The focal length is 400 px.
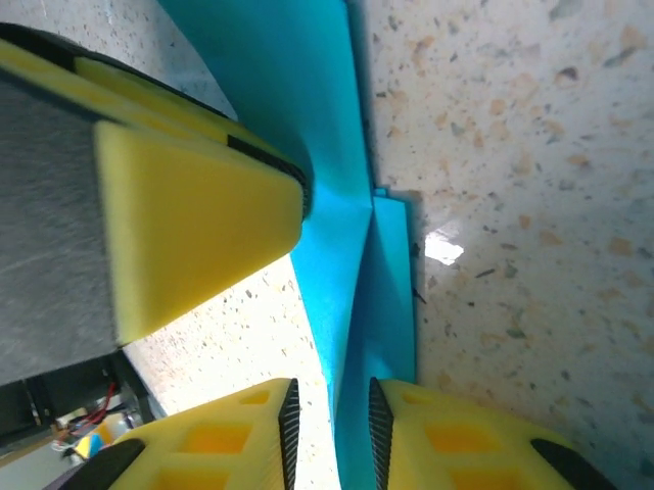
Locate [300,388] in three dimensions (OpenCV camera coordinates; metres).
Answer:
(-0.009, 0.048, 0.138)

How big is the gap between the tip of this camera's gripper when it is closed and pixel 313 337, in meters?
0.022

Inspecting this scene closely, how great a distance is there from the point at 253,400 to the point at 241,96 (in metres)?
0.078

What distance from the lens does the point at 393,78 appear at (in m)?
0.074

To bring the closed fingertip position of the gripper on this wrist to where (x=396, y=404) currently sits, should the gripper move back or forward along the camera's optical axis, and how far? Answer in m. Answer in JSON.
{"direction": "back", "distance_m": 0.019}

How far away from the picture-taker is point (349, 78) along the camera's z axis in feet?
0.259

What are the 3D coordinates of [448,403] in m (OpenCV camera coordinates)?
(0.022, 0.029, 0.074)

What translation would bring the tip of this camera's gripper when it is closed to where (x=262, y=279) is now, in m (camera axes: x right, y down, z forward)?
(-0.024, -0.024, 0.043)

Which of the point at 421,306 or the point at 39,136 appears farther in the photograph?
the point at 421,306

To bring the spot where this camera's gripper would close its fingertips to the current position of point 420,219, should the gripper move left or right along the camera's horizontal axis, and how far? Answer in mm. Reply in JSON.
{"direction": "right", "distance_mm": 17}

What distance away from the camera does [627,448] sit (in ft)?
0.204

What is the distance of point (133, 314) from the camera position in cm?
6.3

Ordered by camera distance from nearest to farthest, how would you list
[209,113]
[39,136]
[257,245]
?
[39,136], [257,245], [209,113]

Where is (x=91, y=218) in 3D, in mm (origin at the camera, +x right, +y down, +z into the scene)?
(-34, -4, 56)

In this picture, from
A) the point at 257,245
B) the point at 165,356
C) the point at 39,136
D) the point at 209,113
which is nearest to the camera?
the point at 39,136

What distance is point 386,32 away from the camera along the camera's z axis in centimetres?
7.3

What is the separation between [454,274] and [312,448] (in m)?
0.100

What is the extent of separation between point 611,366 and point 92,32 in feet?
0.791

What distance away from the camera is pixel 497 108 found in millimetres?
62

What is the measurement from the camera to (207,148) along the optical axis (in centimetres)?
6.7

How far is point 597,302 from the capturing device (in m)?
0.059

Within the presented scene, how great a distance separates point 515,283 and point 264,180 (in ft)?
0.158

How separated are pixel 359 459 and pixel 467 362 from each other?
0.054m

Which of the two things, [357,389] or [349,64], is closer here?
[349,64]

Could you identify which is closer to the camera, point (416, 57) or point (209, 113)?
point (416, 57)

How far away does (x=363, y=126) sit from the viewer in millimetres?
83

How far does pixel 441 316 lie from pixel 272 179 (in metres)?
0.044
